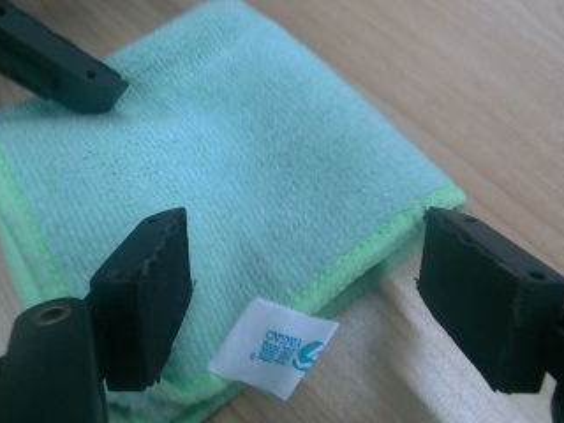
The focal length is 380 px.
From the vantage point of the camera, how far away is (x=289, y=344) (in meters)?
0.108

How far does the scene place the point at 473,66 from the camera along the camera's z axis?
0.169m

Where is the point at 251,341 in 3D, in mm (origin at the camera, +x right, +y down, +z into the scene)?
(-9, 37, 109)

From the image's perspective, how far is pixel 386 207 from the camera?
0.118 metres

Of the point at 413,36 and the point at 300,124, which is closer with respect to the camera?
the point at 300,124

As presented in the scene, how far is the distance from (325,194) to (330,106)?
0.104 ft

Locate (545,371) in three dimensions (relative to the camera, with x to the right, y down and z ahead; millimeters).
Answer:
(47, 28, 69)

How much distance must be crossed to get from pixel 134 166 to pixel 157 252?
0.219ft

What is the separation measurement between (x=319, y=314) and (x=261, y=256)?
0.088 ft

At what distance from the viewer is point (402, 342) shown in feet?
0.391

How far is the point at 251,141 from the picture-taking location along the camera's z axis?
120mm

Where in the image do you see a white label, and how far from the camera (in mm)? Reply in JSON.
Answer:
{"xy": [272, 348], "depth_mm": 108}

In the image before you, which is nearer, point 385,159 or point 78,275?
point 78,275

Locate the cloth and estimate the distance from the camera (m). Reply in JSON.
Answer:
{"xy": [235, 168], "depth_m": 0.115}

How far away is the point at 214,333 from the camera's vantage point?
0.106 m

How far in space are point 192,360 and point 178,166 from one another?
64 millimetres

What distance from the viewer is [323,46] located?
17.9cm

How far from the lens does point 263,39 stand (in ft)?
0.484

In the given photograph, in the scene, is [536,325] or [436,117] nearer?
[536,325]
